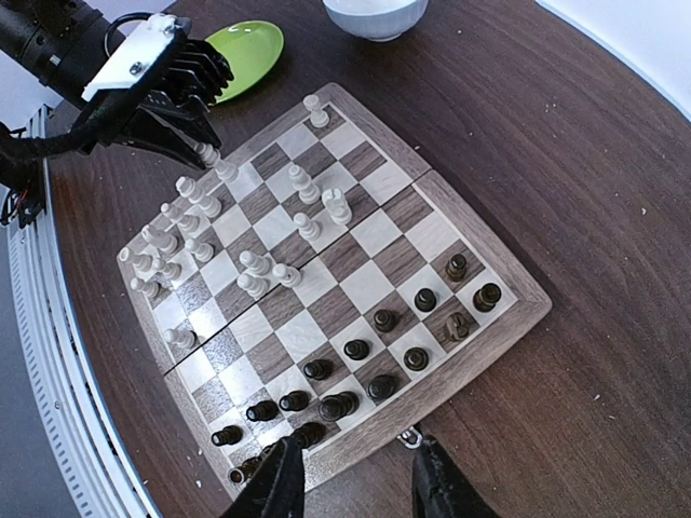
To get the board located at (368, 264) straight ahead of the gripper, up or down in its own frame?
down
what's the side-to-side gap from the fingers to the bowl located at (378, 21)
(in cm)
right by 2.4 cm
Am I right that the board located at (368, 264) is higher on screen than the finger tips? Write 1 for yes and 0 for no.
1
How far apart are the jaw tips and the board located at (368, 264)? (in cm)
18.7 cm
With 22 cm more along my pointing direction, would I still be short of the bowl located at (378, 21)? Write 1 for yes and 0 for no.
1
